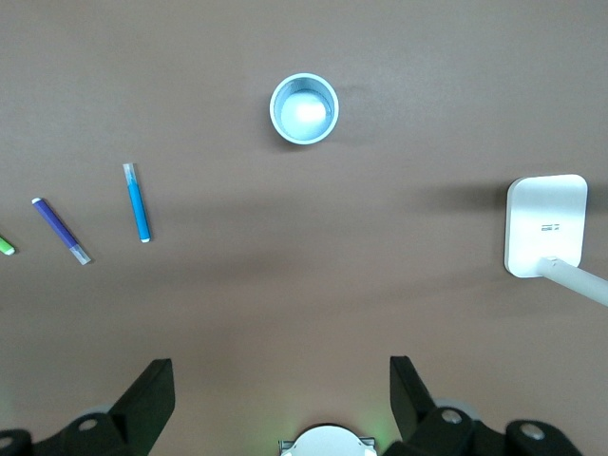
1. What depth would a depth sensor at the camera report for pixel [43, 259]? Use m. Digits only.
0.637
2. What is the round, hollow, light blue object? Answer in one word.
Cup
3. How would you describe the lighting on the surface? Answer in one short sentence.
The lighting is soft and somewhat dim, with blurry shadows on the surface.
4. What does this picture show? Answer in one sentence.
A plain brownish-grey surface holds a light blue cup, a few coloured markers and a white device with an arm, with dark gripper fingers at the bottom edge.
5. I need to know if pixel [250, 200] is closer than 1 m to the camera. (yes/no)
Yes
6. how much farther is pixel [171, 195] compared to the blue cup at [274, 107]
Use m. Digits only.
0.121
